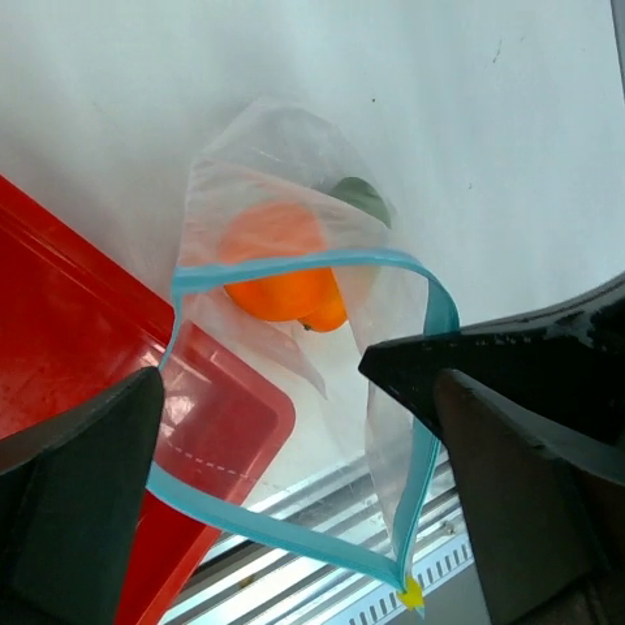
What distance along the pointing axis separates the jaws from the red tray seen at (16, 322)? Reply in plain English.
Measured along the approach axis, the fingertips are short of the red tray seen at (16, 322) by 124 millimetres.
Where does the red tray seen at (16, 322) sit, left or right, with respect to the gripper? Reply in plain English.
The side of the gripper that the red tray seen at (16, 322) is on is the left.
